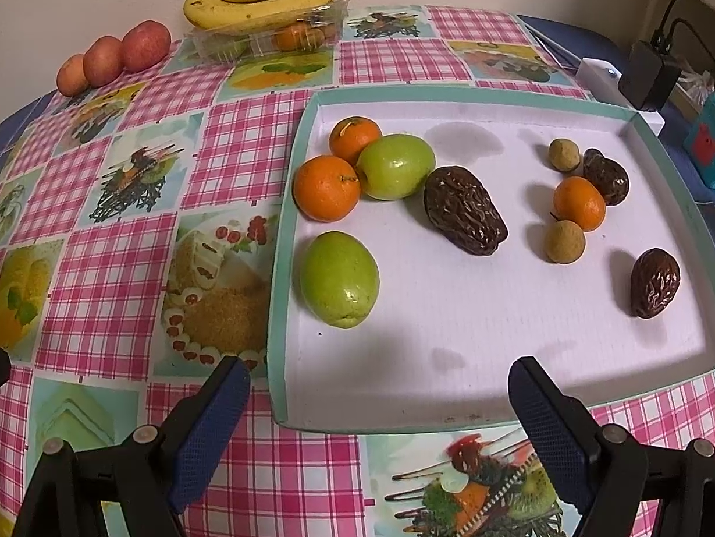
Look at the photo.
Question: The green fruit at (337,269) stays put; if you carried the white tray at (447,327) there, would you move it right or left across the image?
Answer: left

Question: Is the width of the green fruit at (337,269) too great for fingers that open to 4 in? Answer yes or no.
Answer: no

